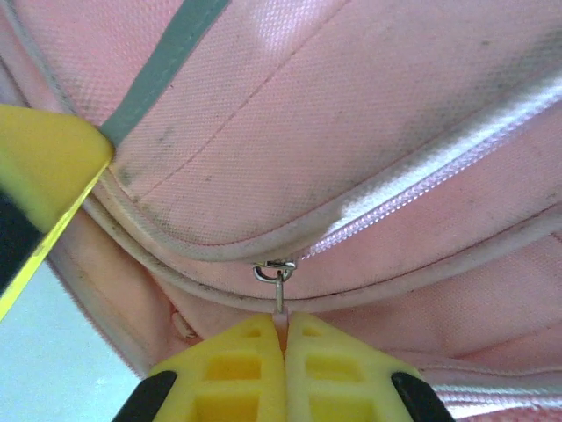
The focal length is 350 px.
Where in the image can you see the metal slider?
[277, 271]

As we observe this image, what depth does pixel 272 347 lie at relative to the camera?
3.08 inches

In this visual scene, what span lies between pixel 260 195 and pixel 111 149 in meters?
0.049

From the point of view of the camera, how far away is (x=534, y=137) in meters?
0.101

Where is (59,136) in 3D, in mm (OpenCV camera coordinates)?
(-58, -19, 90)

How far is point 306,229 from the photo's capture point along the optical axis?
4.05 inches

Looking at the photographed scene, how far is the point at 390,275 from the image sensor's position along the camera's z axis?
0.388 ft

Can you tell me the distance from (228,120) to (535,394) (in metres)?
0.132

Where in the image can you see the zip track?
[421,189]

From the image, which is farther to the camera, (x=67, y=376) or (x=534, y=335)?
(x=67, y=376)

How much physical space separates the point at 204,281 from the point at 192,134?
0.053 m

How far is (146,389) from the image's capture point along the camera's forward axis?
6.4 cm

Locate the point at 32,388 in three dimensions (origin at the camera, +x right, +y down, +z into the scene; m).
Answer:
(-0.136, 0.099, 0.189)

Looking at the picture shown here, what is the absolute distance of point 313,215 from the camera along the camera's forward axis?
0.102 metres

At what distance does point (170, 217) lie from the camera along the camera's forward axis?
0.117 metres

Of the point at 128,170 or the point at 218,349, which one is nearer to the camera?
the point at 218,349

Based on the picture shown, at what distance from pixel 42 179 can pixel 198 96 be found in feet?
0.169

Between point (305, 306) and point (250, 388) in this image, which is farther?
point (305, 306)

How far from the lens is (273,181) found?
0.107 meters
